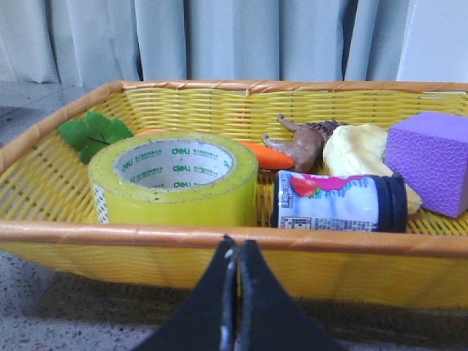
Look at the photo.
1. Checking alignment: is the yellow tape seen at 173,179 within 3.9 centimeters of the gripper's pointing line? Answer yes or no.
No.
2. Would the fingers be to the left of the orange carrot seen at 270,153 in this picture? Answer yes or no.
Yes.
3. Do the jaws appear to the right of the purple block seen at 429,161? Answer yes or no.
No.
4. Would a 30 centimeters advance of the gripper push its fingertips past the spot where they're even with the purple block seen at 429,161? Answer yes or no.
Yes.
